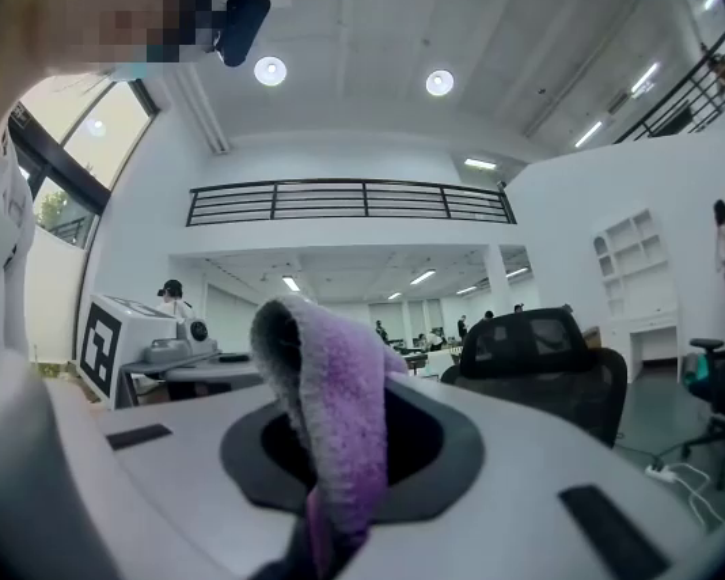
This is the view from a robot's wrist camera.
Operator: Any idea how far the spot at [186, 155] is from the spot at [261, 103]? Give it in meters. Roughly is fine. Number only.
Robot: 1.9
Operator: Which one's nearer, the spot at [186, 155] or the spot at [524, 219]?
Robot: spot at [186, 155]
Operator: what depth is the spot at [503, 287] at
Give it in meters. Roughly is fine. Number only.
Robot: 2.9
Operator: 1 m: is the spot at [259, 197] farther than that from the camera?
Robot: yes
Operator: What's the depth of the spot at [406, 228] in this frame? Give it in meters. Roughly is fine. Number only.
Robot: 2.9
Operator: Depth reading at the spot at [261, 103]? Give it in meters. Roughly is fine. Number only.
Robot: 3.0
Operator: Camera distance of the spot at [484, 98]? Give it in meters. Roughly is fine. Number only.
Robot: 3.2
